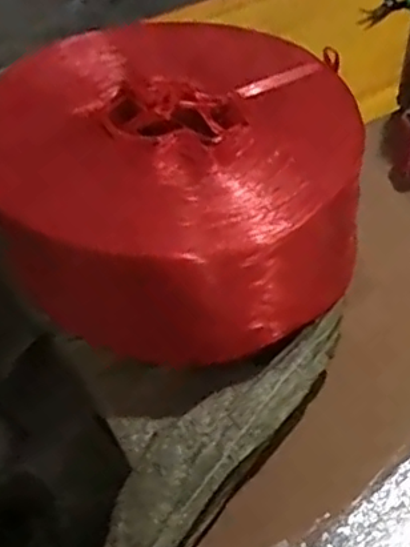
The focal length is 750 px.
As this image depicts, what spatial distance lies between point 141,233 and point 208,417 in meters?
0.132

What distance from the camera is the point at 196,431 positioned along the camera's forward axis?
50.6 centimetres

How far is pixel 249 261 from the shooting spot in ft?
1.595

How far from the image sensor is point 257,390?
51.7 cm

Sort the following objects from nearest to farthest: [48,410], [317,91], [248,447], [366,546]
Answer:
[366,546] → [248,447] → [317,91] → [48,410]

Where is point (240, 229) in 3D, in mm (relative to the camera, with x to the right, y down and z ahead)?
(23, -27, 480)

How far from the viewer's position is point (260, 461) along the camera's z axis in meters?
0.508

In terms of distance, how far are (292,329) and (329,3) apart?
0.491 m

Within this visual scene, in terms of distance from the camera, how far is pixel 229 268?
1.597 feet

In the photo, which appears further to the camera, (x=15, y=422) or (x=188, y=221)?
(x=15, y=422)

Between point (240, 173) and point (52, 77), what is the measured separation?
177 millimetres

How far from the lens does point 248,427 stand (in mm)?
498

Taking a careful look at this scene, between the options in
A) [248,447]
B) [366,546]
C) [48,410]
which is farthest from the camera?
[48,410]

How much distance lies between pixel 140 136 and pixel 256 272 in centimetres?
12.6

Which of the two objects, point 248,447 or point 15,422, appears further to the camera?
point 15,422

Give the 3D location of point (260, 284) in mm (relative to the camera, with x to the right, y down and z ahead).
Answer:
(38, 7, 509)

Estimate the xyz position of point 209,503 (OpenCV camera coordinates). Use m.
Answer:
(0.003, 0.149, 0.479)

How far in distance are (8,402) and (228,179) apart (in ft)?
1.498

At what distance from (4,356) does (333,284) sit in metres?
0.421

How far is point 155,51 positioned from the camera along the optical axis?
1.943ft

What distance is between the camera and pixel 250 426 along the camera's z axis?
49.9 centimetres

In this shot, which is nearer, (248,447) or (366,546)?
(366,546)

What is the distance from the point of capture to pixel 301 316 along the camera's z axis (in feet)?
1.837
